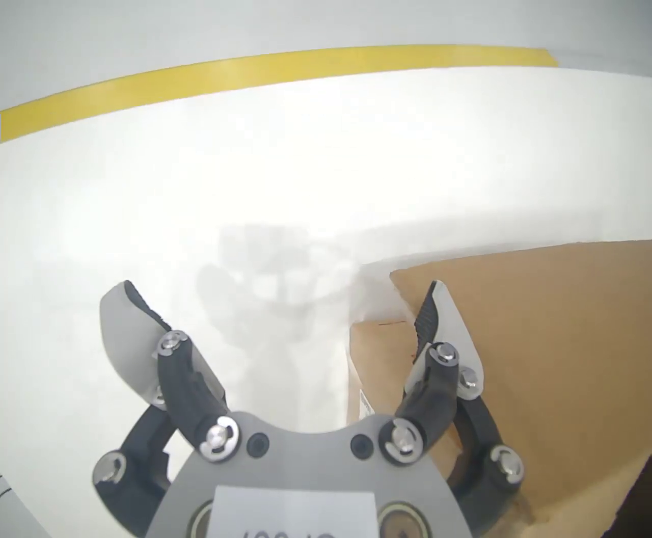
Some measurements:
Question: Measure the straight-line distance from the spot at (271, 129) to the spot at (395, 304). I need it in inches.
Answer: about 6.8 in

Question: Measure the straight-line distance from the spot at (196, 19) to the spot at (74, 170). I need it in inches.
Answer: about 32.9 in

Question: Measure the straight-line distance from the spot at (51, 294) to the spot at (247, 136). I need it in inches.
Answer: about 7.5 in

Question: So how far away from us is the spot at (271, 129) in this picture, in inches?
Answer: about 7.0 in

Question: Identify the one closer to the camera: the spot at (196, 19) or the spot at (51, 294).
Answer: the spot at (51, 294)

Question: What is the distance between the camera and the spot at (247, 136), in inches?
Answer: about 6.9 in

